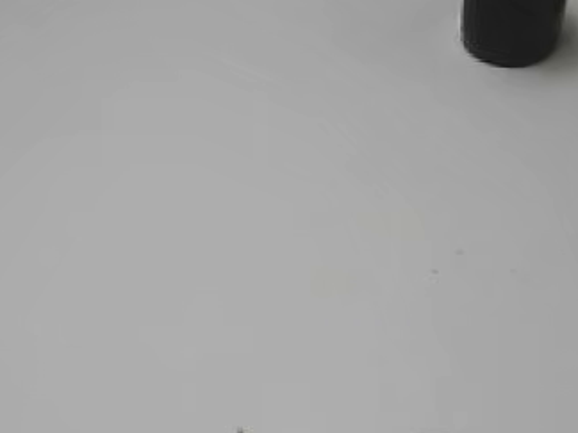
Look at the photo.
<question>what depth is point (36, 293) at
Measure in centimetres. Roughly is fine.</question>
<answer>44 centimetres</answer>
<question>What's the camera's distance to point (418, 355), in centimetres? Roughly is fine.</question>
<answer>39 centimetres</answer>
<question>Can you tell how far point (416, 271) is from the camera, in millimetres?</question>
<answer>427 millimetres</answer>
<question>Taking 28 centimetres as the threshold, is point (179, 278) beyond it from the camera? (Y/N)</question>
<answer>Y</answer>
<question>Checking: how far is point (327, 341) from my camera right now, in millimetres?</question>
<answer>401 millimetres</answer>
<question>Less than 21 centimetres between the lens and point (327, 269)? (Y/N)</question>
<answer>N</answer>
